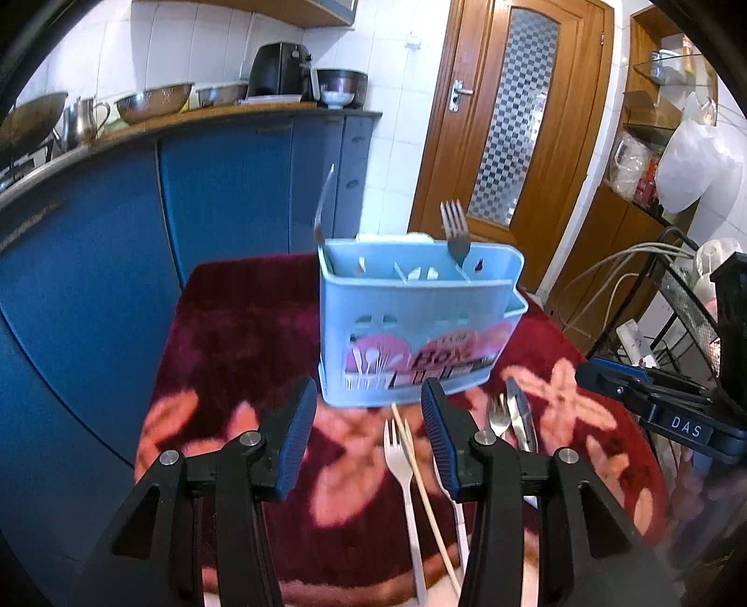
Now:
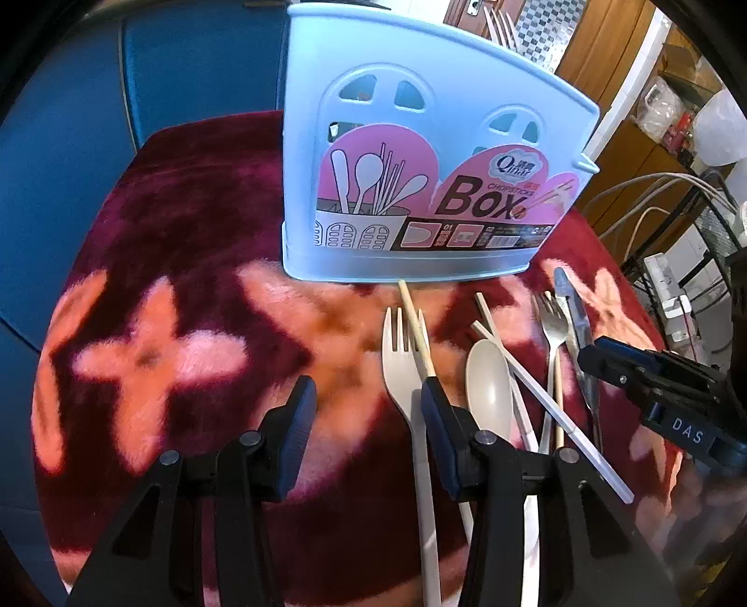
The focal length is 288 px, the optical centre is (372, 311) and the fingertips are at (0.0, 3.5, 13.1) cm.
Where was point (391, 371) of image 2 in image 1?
[390, 457]
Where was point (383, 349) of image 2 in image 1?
[384, 445]
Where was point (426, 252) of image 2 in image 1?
[409, 386]
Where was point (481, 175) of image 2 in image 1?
[434, 348]
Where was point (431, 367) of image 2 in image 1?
[413, 453]
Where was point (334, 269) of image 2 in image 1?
[356, 400]
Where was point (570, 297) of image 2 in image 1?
[517, 395]
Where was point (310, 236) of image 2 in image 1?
[341, 385]
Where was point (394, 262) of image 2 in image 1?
[391, 393]
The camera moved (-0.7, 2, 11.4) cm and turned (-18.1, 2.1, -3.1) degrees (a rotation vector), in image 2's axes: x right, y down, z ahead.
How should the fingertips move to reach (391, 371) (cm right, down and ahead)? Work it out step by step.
Same point in image 1: (390, 457)
Lens distortion: too large to triangulate
Depth ≈ 13.7 cm
Right of the camera = (x − centre x) × depth ÷ focal length = (391 − 372) × 13.7 ÷ 288 = 0.9 cm
Down from the camera = (y − centre y) × depth ÷ focal length = (371 − 311) × 13.7 ÷ 288 = 2.9 cm
From the fingertips = (right, down, depth) − fingertips = (0.9, 2.9, 13.7) − (0.0, 3.5, 13.1) = (0.9, -0.6, 0.6) cm
Between the fingers? maybe
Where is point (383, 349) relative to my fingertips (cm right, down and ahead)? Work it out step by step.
Same point in image 1: (384, 445)
Lens distortion: too large to triangulate
Depth ≈ 14.3 cm
Right of the camera = (x − centre x) × depth ÷ focal length = (383 − 372) × 14.3 ÷ 288 = 0.5 cm
Down from the camera = (y − centre y) × depth ÷ focal length = (349 − 311) × 14.3 ÷ 288 = 1.9 cm
From the fingertips = (right, down, depth) − fingertips = (0.5, 1.9, 14.3) − (0.0, 3.5, 13.1) = (0.5, -1.6, 1.2) cm
Between the fingers? no
